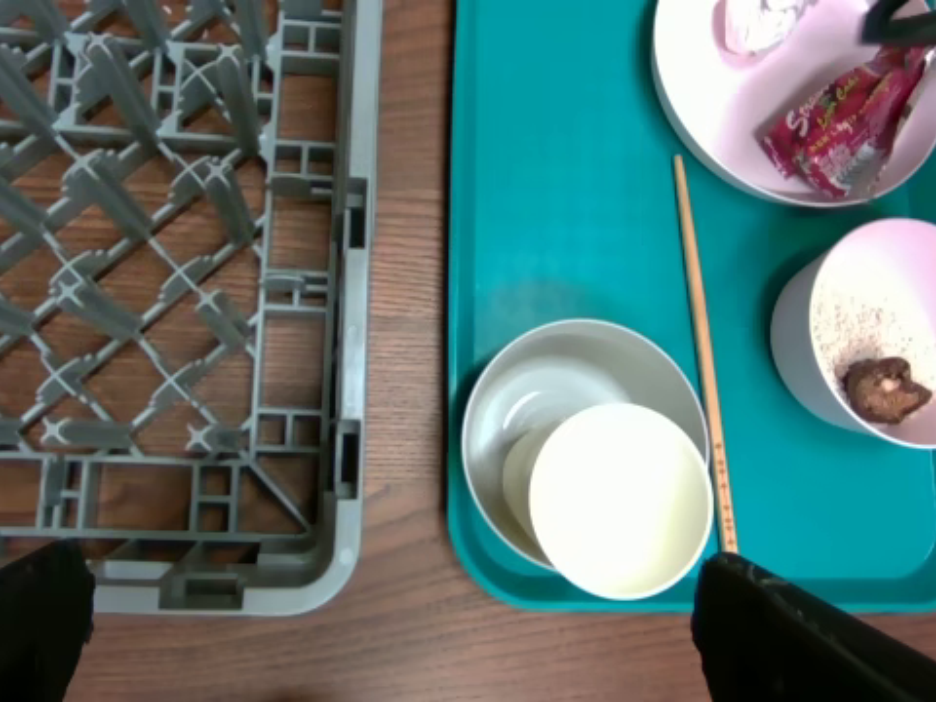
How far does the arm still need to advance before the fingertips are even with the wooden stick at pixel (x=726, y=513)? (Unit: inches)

Approximately 7.8 in

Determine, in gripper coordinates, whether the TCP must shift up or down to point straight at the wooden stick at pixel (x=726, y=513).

Down

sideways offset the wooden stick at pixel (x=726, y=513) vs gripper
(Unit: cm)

18.0 cm to the right

